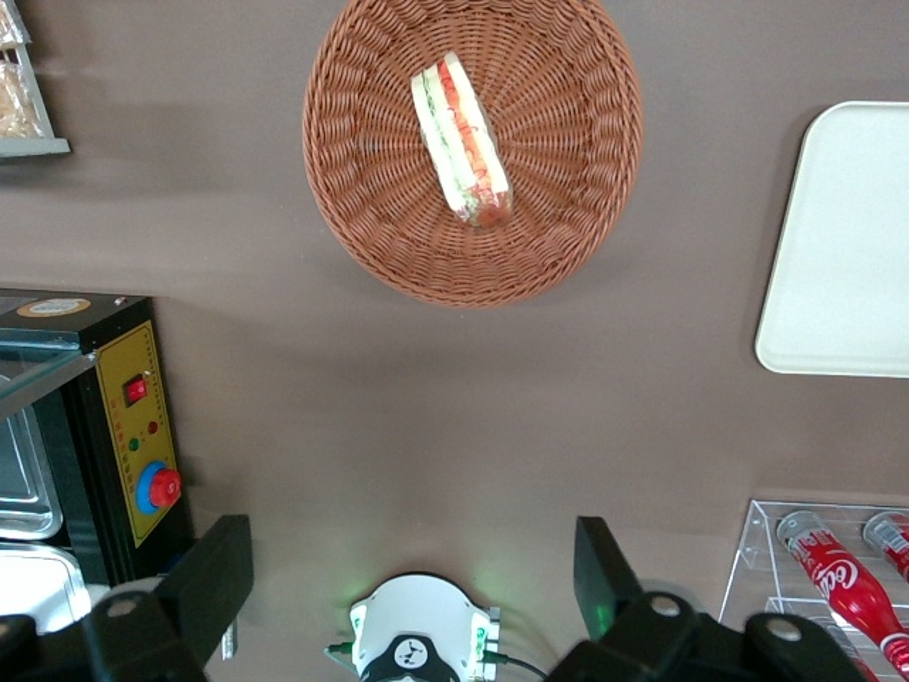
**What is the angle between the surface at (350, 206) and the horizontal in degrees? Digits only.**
57

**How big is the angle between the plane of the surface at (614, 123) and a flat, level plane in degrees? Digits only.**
63

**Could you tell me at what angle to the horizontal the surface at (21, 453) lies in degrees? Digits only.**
15

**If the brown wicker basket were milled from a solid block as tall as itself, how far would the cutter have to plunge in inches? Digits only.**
2

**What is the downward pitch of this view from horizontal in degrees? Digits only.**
69

